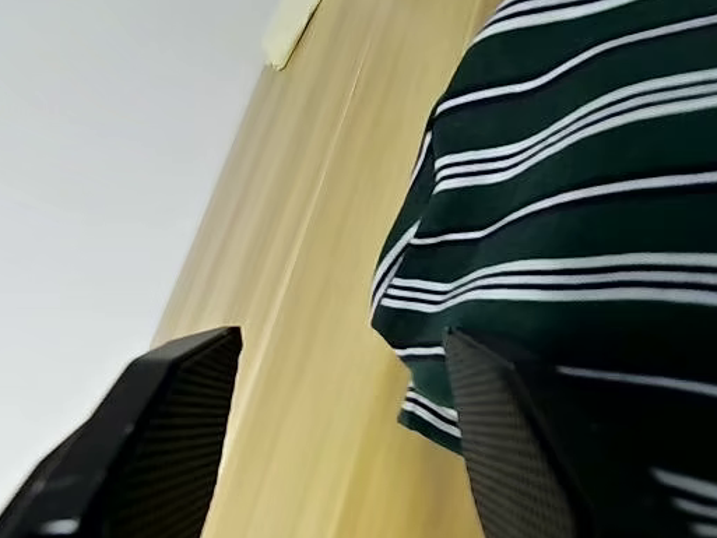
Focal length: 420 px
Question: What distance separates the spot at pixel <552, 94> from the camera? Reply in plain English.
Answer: Close to 12 centimetres.

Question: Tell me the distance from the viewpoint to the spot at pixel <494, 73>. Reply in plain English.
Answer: Close to 14 centimetres.

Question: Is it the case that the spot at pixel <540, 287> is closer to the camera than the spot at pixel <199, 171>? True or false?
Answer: true

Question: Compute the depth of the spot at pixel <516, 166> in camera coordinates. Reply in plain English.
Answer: Approximately 12 centimetres.

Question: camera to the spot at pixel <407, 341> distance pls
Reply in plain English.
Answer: Looks like 13 centimetres.

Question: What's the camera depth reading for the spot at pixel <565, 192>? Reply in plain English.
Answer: The camera is 10 centimetres from the spot at pixel <565, 192>.

